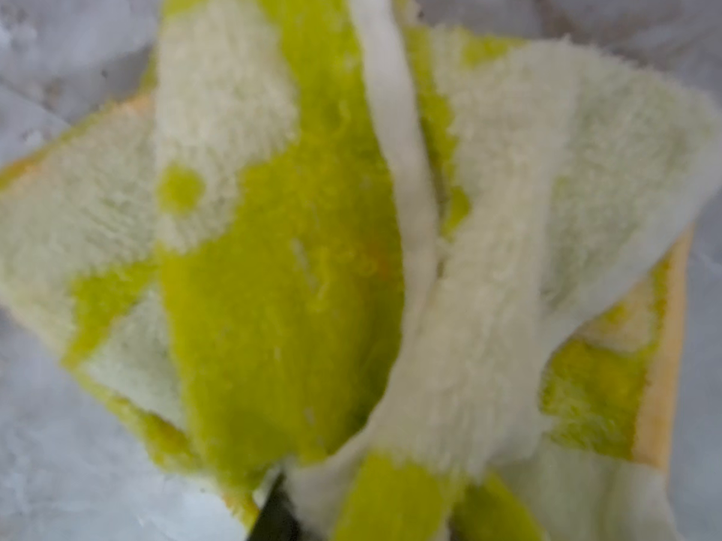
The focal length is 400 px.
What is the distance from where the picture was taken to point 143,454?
10.5 cm

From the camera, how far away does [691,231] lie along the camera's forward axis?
0.084 meters

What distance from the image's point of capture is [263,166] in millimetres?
61

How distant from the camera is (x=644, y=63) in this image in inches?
3.10

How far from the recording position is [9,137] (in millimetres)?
87

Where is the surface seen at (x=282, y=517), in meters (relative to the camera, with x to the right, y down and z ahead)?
(-0.014, 0.040, 0.071)

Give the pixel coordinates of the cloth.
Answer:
(282, 271)

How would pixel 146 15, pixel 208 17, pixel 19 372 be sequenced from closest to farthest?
1. pixel 208 17
2. pixel 146 15
3. pixel 19 372

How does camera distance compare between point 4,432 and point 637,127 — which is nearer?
point 637,127

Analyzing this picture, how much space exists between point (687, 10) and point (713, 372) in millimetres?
71

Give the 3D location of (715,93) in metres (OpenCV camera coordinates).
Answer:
(0.069, -0.032, 0.080)

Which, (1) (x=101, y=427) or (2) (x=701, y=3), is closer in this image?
(2) (x=701, y=3)

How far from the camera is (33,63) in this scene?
0.084 meters

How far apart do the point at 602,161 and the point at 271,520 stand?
0.078 meters

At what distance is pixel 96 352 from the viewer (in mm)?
67

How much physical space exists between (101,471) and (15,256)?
0.069 metres

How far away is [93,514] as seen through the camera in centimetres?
11.0

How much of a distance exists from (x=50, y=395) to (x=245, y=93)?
93 mm
